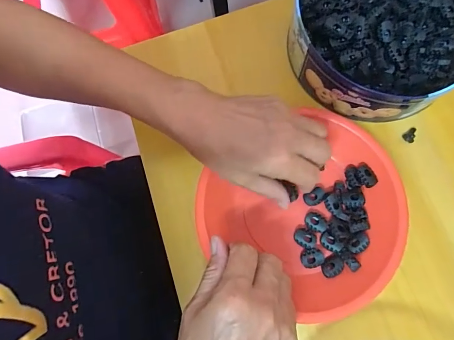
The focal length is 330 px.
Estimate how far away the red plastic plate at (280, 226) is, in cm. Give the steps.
Edges: (303, 108), (303, 323)
Physical span ≈ 21.2 cm
Apparent span = 323 − 108 = 215 px
Depth = focal length × physical span / apparent span = 330 × 21.2 / 215 = 32.5 cm
